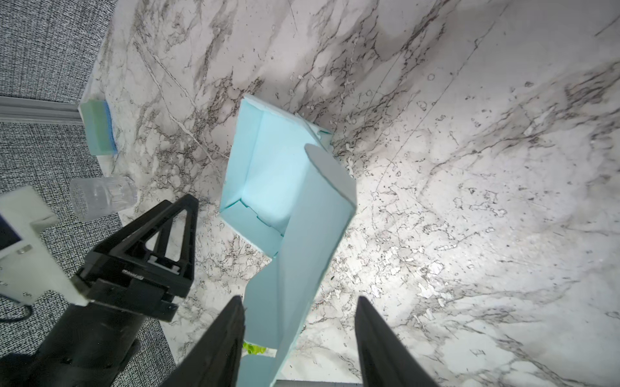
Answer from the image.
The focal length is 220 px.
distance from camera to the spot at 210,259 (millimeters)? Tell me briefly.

It's about 395 millimetres away.

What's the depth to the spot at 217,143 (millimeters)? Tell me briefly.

Looks like 338 millimetres.

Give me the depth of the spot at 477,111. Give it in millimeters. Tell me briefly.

Looks like 179 millimetres.

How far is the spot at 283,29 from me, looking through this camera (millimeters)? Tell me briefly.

Depth: 253 millimetres.

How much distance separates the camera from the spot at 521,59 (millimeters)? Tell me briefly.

Approximately 162 millimetres.

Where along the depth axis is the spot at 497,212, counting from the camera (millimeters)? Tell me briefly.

183 millimetres or so.

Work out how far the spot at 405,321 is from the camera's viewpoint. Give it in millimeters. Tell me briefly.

It's roughly 236 millimetres from the lens.

